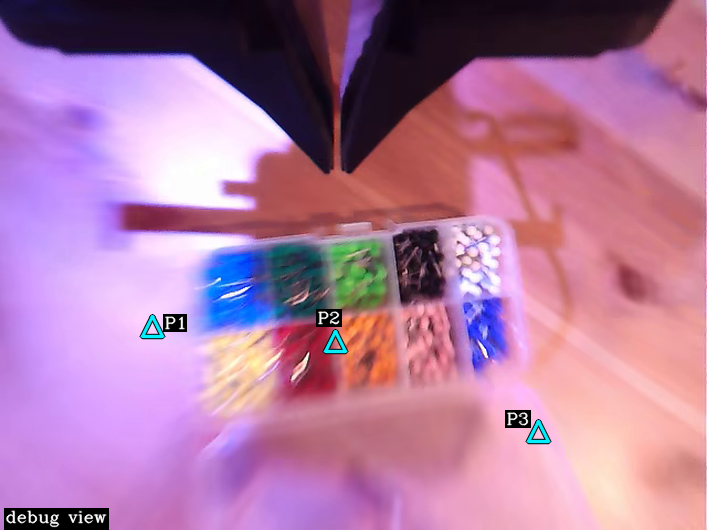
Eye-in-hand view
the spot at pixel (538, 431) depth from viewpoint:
21cm
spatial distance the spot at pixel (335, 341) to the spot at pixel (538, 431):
10cm
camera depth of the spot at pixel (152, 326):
19cm
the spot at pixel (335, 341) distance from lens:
19cm
